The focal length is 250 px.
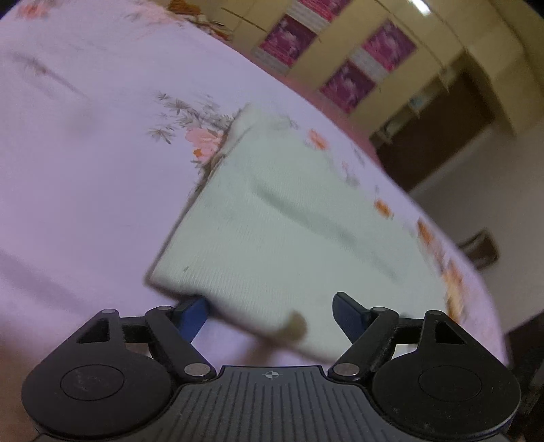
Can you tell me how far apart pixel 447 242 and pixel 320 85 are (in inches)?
86.71

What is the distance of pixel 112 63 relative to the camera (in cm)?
20.5

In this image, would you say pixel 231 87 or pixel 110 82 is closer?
pixel 110 82

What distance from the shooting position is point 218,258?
15.7cm

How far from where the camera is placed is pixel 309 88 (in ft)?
7.41

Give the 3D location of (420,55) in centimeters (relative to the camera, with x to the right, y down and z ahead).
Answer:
(146.6, -177.9, 170.4)

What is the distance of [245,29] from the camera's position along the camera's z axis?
6.229 feet

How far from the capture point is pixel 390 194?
509 mm

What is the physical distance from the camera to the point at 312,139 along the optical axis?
0.40m

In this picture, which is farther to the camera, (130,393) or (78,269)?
(78,269)

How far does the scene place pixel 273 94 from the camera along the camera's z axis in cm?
41.7

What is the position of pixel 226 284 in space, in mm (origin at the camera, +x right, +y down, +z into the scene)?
(-27, 29, 150)

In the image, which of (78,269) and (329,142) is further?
(329,142)

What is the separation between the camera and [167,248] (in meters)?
0.15

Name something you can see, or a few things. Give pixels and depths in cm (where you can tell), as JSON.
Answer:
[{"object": "flowered bedspread", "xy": [85, 163], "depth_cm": 13.8}, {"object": "pale green cloth", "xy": [272, 218]}]

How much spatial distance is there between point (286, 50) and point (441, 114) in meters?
2.02

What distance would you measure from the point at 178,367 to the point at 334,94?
2730 mm

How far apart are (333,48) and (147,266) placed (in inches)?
103.60
